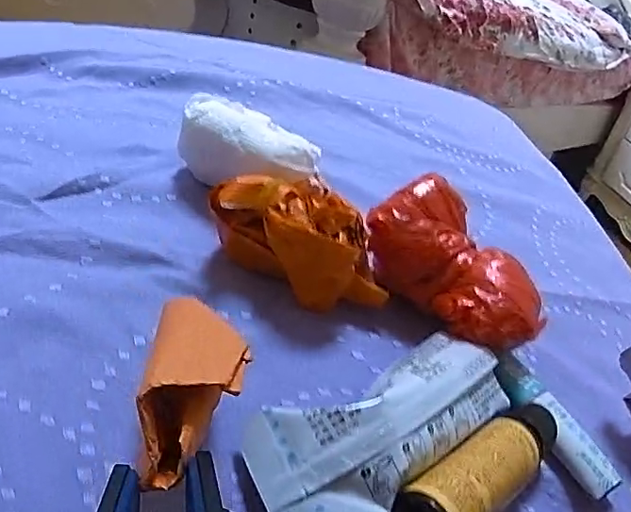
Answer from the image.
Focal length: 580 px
Estimate depth: pixel column 398, row 381. Report lengths in m.

Close to 0.160 metres.

whats closer to the camera pixel column 506, row 429 or pixel column 417, row 92

Pixel column 506, row 429 is nearer the lens.

Compute the norm of the vector from pixel column 417, row 92 to pixel column 623, row 190. Report lengths in m.

approx 1.835 metres

From the camera's viewpoint, is pixel column 141, row 180 closer in than pixel column 9, row 330?

no

